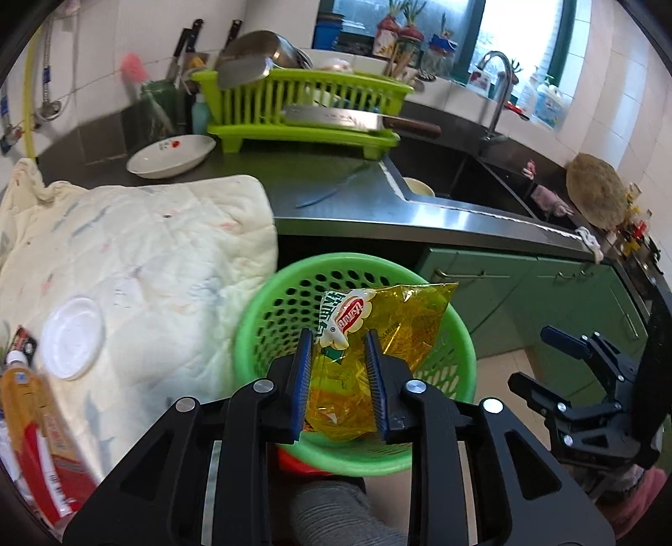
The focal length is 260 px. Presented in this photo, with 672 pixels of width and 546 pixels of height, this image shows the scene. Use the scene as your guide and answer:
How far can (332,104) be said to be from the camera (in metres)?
0.412

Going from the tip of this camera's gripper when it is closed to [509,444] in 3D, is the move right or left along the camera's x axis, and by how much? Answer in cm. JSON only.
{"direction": "right", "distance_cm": 5.1}

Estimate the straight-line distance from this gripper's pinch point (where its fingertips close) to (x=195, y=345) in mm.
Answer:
146

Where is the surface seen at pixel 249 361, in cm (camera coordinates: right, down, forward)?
(-8.5, 8.7, 22.9)

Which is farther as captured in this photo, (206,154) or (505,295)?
(505,295)

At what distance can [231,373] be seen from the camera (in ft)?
0.800

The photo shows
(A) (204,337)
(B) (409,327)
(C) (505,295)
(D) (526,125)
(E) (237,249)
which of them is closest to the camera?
(B) (409,327)

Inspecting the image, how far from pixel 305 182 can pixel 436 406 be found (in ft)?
1.297

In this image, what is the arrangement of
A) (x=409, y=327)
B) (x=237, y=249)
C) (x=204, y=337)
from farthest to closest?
(x=237, y=249), (x=204, y=337), (x=409, y=327)

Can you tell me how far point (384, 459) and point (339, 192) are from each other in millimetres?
370

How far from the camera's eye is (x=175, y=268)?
23.3cm

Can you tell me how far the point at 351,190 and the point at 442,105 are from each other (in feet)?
1.932

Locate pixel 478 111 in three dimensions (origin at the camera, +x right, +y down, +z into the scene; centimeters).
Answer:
(49.7, -56.7, 69.4)

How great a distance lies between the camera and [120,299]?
0.638 ft

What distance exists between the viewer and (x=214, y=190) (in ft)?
1.060

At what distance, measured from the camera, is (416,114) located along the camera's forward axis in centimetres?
68.3

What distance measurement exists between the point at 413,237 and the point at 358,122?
9.55 inches

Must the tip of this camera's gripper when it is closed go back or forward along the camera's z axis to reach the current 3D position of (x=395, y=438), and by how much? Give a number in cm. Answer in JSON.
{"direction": "back", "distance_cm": 6.7}

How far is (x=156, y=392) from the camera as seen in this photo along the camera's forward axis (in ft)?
0.498

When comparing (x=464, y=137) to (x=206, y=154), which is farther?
(x=464, y=137)

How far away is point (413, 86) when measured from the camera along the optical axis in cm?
63.1

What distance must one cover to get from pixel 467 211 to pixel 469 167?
452mm

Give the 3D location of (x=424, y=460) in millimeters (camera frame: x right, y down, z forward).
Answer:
(21, 45, 47)

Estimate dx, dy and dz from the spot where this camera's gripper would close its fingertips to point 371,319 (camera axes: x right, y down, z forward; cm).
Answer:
(2.0, -0.6, 2.0)

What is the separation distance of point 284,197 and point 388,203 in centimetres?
16.4

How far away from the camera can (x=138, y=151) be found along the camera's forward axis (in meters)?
0.455

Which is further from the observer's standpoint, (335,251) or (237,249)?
(335,251)
